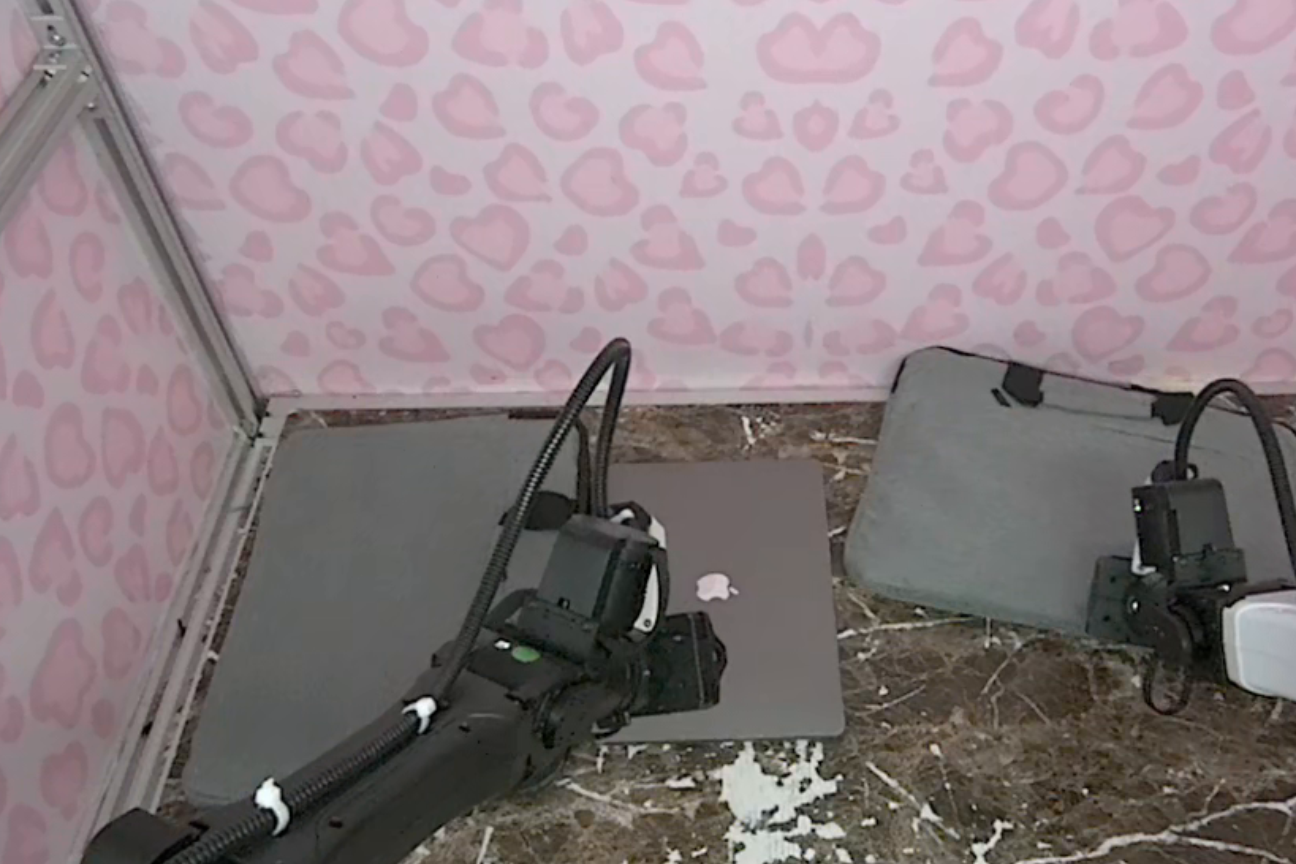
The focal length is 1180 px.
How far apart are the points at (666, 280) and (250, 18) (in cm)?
42.0
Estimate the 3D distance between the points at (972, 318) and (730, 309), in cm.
24.8
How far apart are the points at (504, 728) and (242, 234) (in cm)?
72.2
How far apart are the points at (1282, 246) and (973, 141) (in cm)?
33.1
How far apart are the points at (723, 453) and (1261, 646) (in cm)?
60.3
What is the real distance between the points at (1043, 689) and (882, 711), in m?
0.141
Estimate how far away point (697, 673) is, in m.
0.796
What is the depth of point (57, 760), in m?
0.960
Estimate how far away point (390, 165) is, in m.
1.067
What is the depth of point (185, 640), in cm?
109.8
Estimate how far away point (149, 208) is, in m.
1.058
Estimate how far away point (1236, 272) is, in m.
1.159
